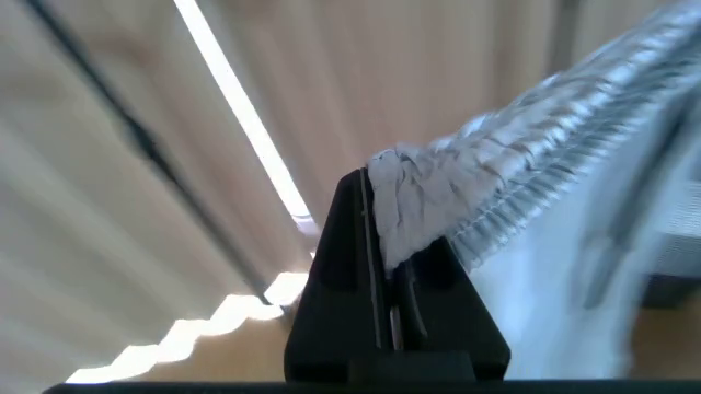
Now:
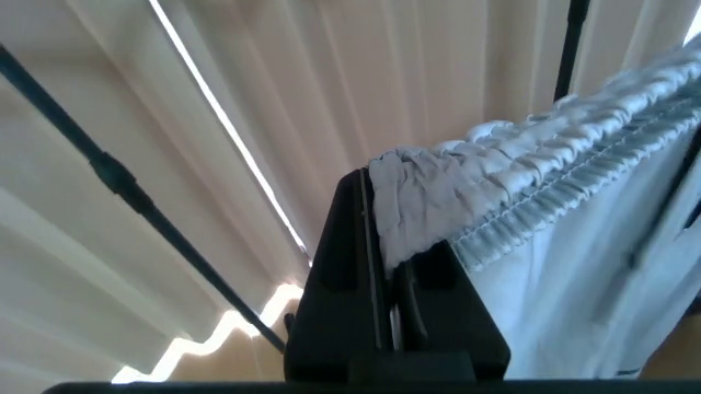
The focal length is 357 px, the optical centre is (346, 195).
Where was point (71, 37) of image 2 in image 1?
[104, 22]
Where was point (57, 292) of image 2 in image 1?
[73, 265]
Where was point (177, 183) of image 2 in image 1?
[191, 164]
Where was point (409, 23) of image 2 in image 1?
[413, 21]
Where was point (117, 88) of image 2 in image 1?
[142, 71]
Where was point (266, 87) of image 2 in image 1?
[278, 76]
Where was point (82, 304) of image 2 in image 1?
[95, 279]
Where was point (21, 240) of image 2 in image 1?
[44, 212]
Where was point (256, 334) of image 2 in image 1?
[258, 317]
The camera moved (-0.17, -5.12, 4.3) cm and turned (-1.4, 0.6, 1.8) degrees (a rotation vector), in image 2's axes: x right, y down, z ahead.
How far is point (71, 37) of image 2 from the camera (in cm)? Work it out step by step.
Match in image 1: (104, 22)
Lens distortion: small
Without the rotation = (104, 22) rotated by (1.4, -0.6, -1.8) degrees = (90, 18)
Disparity in x = 90 − 71 = 19 px
Pixels from centre = 90 − 346 = -256 px
Depth = (focal length × move right − pixels from centre × move ahead) / disparity = (357 × (-0.17) − (-256) × 4.3) / 19 = (-60.69 − (-1100.8)) / 19 = 1040.11 / 19 = 54.7 cm
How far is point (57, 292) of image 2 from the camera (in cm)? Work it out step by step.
Match in image 1: (73, 265)
Lens distortion: small
Without the rotation = (73, 265) rotated by (1.4, -0.6, -1.8) degrees = (71, 265)
Disparity in y = 265 − 292 = -27 px
Pixels from centre = 265 − 195 = 70 px
Depth = (focal length × move down − pixels from centre × move ahead) / disparity = (357 × (-5.12) − 70 × 4.3) / (-27) = (-1827.84 − 301) / (-27) = -2128.84 / (-27) = 78.8 cm
